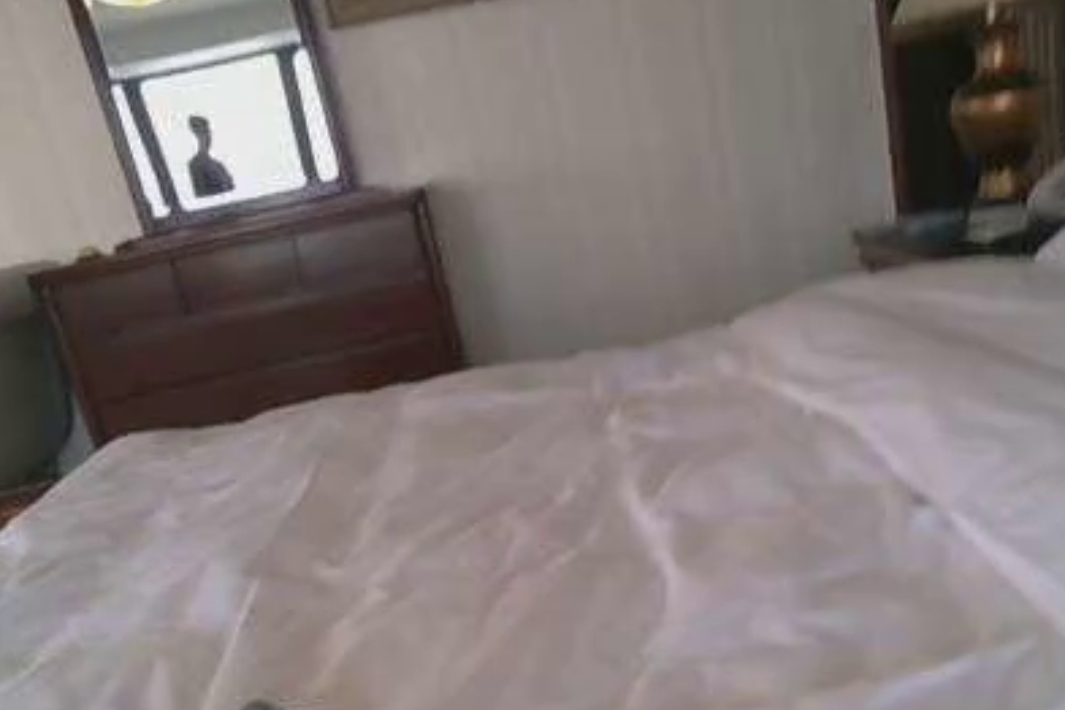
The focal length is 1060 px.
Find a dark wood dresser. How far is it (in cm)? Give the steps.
Pixel: (239, 318)
Edges: (67, 358), (442, 272)
Size in pixels = sqrt((442 - 67)^2 + (358 - 272)^2) = 385 px
Real size ≈ 112.8 cm
Distance = focal length * real size / size in pixels = 1060 * 112.8 / 385 = 310.6 cm
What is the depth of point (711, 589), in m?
0.821
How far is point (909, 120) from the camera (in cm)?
349.3
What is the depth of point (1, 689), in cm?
89.6
